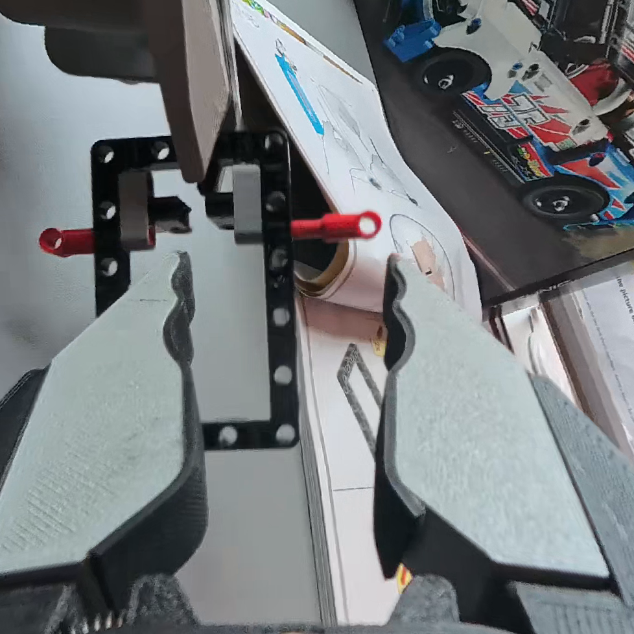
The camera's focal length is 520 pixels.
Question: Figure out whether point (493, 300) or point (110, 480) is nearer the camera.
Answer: Point (110, 480).

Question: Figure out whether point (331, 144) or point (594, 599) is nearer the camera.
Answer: Point (594, 599).

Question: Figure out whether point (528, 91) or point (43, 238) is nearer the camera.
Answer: Point (43, 238).

